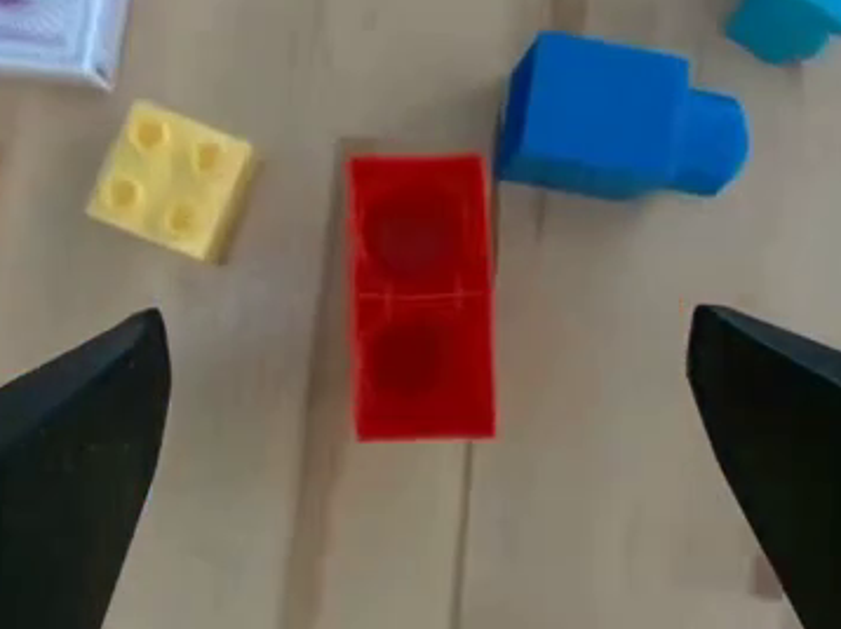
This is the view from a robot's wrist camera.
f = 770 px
Reading the scene left to right like a line of text, which comes first, the blue block located at (616,120) or the red block located at (419,296)?
=> the red block
Which side should I shove the blue block located at (616,120) from, right or left, so it slides out of the frame across the closer side edge?
=> left
